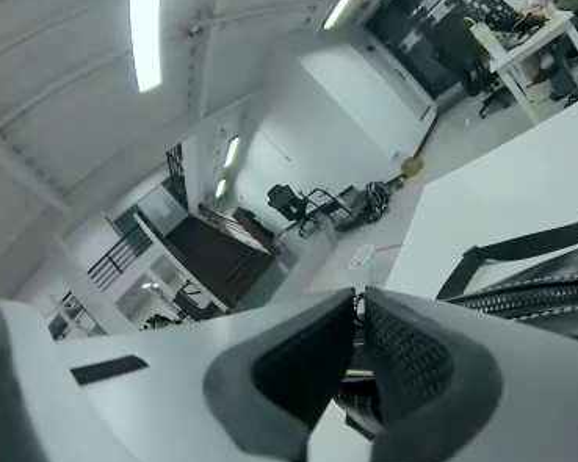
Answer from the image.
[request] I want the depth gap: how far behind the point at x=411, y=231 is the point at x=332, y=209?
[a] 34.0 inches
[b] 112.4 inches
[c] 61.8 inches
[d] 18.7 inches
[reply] [b] 112.4 inches
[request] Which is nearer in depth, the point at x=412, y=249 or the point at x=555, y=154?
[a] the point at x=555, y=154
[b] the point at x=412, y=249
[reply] [a] the point at x=555, y=154
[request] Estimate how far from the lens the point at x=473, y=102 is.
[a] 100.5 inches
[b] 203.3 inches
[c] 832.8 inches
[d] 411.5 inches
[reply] [a] 100.5 inches
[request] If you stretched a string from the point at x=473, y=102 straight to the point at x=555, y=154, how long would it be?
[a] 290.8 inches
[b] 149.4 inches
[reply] [b] 149.4 inches
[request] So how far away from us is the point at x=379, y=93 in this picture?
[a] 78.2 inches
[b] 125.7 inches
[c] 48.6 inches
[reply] [b] 125.7 inches
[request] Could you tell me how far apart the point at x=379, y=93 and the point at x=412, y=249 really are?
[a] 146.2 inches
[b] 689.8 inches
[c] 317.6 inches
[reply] [a] 146.2 inches
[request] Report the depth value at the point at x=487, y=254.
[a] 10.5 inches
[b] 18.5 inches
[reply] [a] 10.5 inches
